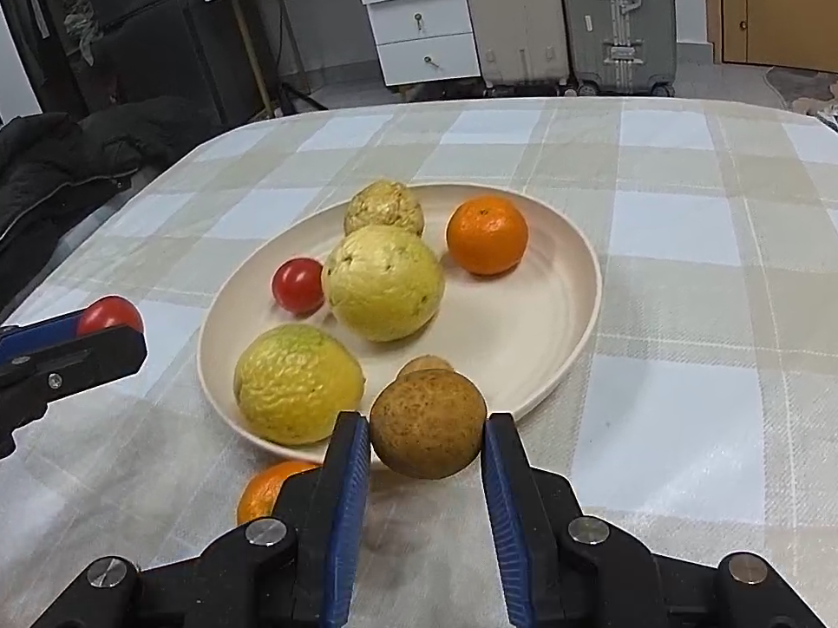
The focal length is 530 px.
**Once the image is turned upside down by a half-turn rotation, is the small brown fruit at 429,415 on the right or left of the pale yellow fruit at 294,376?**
Left

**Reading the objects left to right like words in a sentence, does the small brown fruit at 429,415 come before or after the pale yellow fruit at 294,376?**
After

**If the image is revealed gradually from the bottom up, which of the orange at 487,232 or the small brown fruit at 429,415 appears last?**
The orange

